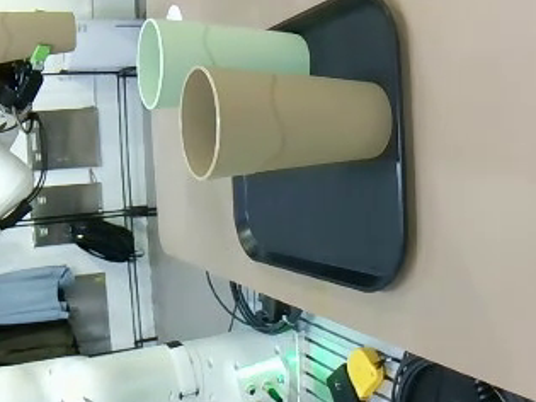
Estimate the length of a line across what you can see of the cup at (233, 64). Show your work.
Real size ≈ 17.2 cm
Endpoints: (136, 64), (308, 64)
Apparent size = 308 - 136 = 172 px
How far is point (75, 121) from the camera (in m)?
4.15
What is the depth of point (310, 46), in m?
0.59
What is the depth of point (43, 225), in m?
4.12
